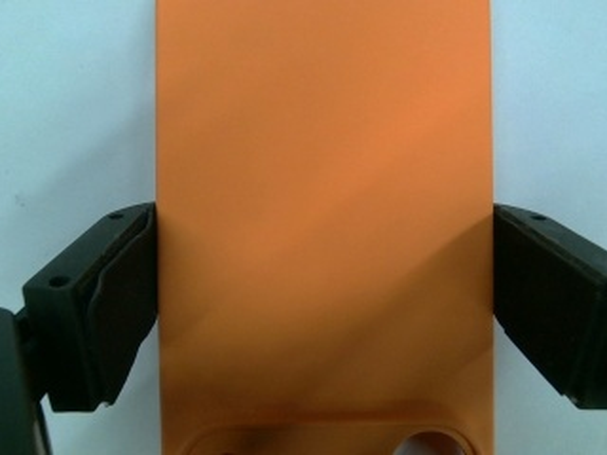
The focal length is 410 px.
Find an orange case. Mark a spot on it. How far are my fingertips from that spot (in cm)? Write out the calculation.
Where the fingertips would meet: at (332, 235), depth ≈ 11.2 cm
Orange case: at (325, 93), depth ≈ 8.5 cm
Forward = object depth - fingertip depth = 8.5 - 11.2 = -2.7 cm
Right of the fingertips ≈ -0.4 cm
Down from the fingertips ≈ -2.9 cm
Total distance = √(forward² + right² + down²) = √((-2.7)² + (-0.4)² + (-2.9)²) = 4.0 cm
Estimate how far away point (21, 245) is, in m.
0.105
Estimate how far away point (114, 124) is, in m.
0.106
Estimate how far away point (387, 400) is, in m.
0.086
